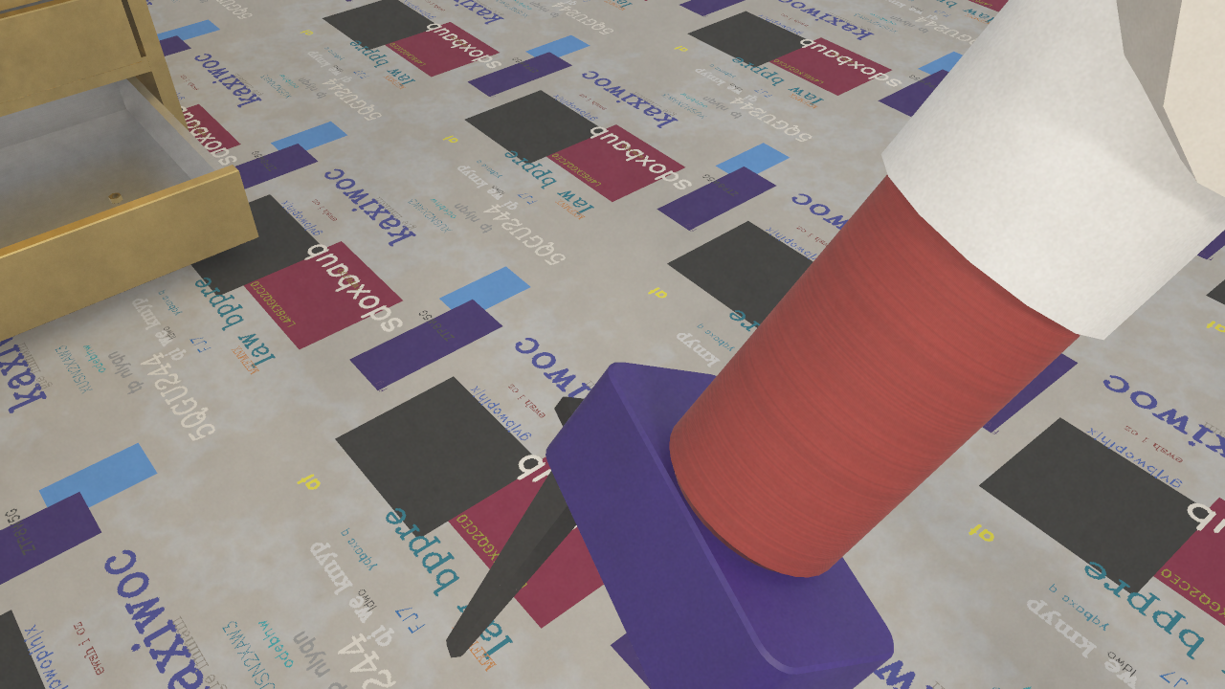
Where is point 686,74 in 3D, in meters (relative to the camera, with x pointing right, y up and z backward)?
(0.083, 0.304, -1.102)

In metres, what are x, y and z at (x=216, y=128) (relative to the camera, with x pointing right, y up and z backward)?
(-0.409, 0.223, -1.015)

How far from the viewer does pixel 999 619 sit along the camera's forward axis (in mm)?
593

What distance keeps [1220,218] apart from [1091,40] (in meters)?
0.038

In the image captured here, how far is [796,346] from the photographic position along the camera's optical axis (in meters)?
0.191

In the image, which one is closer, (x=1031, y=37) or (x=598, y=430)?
(x=1031, y=37)

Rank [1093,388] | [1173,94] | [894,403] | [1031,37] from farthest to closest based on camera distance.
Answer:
[1093,388], [894,403], [1031,37], [1173,94]

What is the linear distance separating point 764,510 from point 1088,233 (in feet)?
0.263

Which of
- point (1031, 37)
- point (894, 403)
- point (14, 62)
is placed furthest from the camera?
point (14, 62)

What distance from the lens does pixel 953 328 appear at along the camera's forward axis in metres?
0.172

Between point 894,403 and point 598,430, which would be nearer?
point 894,403

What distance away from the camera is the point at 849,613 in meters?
0.215

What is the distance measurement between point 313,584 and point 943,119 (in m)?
0.537

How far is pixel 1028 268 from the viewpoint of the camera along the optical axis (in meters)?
0.162

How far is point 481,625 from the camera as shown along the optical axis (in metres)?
0.299

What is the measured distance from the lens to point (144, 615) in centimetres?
59.4

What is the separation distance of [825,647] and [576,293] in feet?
2.070

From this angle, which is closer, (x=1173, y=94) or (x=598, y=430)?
(x=1173, y=94)

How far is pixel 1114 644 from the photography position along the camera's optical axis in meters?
0.580

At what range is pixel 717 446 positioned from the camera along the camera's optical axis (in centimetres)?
20.3

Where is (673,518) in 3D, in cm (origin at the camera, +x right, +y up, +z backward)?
(1.3, -3.7, -21.2)

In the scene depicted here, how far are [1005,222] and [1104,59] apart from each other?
2.8cm

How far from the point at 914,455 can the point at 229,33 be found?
46.59 inches
